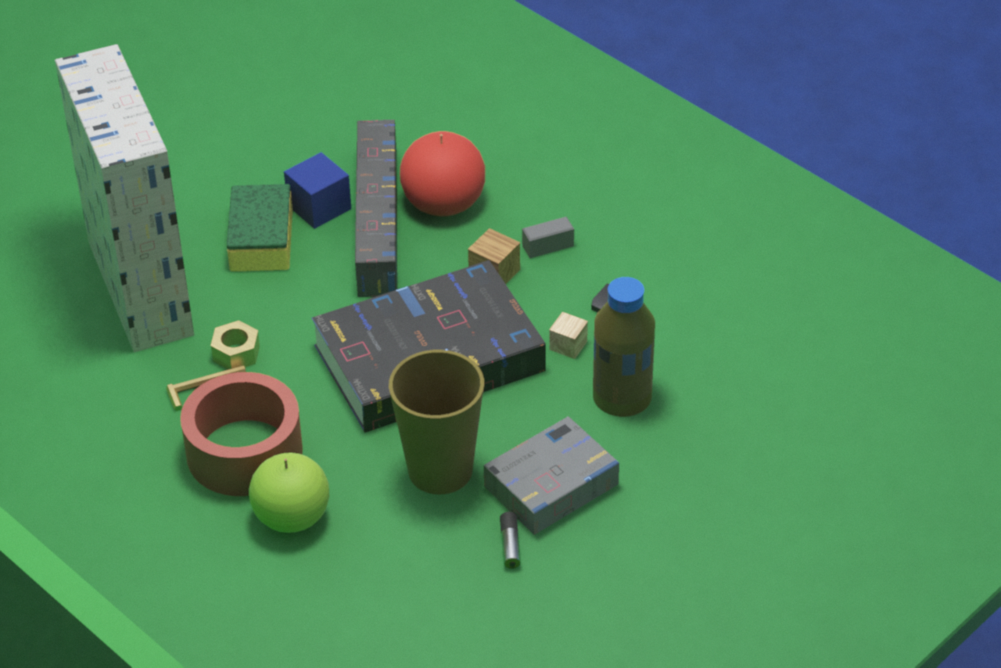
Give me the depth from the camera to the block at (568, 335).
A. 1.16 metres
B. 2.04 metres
B.
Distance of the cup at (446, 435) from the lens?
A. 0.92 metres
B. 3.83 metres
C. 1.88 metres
C.
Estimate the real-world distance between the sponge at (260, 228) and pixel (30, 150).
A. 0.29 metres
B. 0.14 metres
A.
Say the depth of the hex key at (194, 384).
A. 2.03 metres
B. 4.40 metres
A.
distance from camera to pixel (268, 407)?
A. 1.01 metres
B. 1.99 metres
B.
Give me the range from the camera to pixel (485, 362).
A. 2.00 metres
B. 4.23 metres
A.
